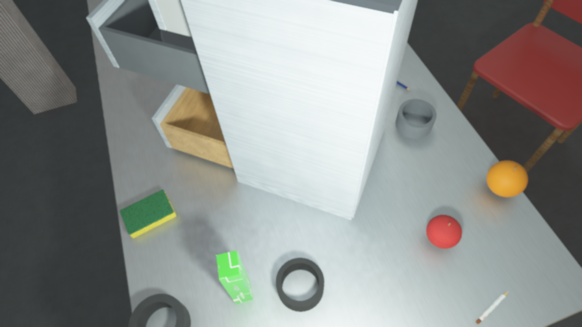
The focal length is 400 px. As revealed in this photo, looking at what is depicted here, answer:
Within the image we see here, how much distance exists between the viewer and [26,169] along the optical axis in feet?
6.570

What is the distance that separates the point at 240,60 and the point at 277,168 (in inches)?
11.71

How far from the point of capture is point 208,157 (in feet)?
3.269

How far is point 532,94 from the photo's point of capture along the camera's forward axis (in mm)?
1531

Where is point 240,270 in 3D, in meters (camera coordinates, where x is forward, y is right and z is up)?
(0.684, -0.087, -0.184)

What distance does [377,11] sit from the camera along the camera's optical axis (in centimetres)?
45.2

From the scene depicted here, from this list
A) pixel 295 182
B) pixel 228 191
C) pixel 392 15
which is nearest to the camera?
pixel 392 15

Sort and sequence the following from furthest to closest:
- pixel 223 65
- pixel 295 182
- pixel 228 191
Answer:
pixel 228 191, pixel 295 182, pixel 223 65

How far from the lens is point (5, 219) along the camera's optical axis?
1.859m

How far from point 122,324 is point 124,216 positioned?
89.0 centimetres

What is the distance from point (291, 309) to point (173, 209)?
36.4 cm

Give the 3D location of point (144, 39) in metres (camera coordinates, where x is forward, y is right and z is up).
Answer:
(0.707, -0.258, 0.219)

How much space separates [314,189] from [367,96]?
0.341m

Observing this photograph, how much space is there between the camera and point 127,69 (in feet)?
2.633

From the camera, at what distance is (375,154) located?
3.329 feet

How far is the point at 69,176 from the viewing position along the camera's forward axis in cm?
197.1

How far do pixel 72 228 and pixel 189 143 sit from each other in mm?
1181

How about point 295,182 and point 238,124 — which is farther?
point 295,182

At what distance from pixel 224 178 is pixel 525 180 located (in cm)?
69.3

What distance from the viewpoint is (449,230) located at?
0.831 m

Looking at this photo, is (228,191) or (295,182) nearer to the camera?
(295,182)

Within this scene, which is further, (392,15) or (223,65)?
(223,65)

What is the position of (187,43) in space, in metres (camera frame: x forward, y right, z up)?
(0.829, -0.214, 0.249)
